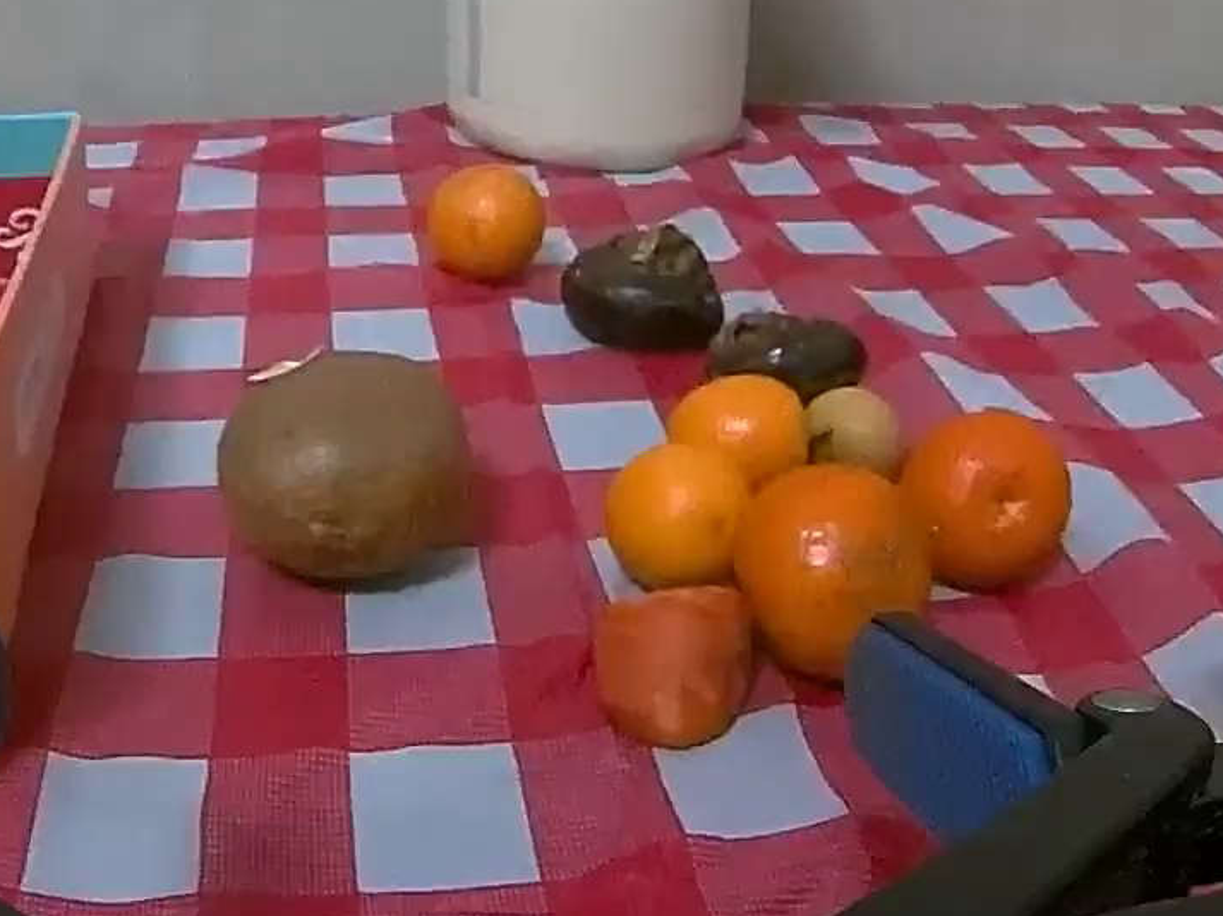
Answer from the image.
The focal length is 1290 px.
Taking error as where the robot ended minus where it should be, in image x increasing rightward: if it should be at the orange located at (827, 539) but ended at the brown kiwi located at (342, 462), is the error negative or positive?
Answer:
negative
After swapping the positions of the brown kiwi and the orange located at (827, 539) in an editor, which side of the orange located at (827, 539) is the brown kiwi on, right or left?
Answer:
right
